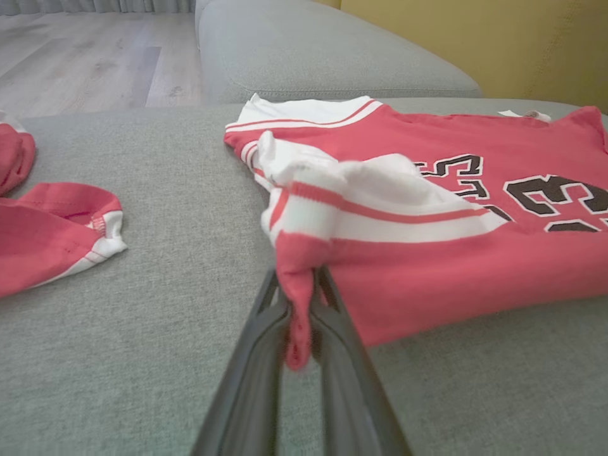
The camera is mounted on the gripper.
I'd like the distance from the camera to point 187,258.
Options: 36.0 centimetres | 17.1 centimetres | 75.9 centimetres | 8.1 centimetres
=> 17.1 centimetres
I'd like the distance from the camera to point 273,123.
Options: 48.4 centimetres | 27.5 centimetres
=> 27.5 centimetres
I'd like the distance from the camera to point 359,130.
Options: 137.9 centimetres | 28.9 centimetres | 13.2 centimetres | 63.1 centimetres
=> 28.9 centimetres
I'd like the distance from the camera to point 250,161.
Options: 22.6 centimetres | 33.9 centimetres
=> 22.6 centimetres
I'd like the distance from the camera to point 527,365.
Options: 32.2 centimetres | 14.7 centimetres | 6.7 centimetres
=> 14.7 centimetres
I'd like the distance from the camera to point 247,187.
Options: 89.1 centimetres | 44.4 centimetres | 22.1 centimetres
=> 22.1 centimetres
